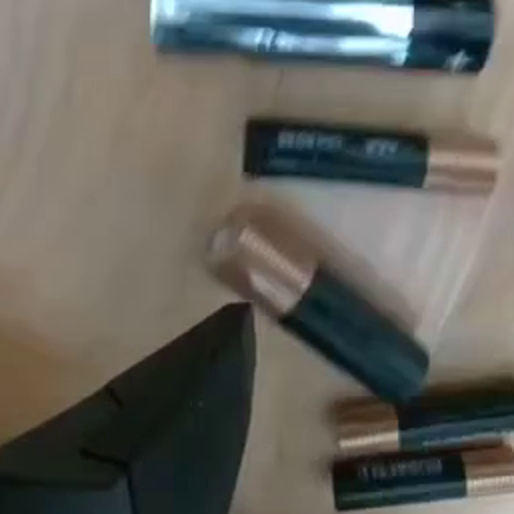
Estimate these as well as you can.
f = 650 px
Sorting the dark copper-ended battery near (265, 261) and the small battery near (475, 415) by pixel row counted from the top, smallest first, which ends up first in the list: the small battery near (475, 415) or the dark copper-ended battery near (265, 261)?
the dark copper-ended battery
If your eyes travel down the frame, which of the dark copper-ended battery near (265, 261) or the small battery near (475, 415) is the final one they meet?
the small battery
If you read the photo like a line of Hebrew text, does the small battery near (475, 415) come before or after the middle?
before
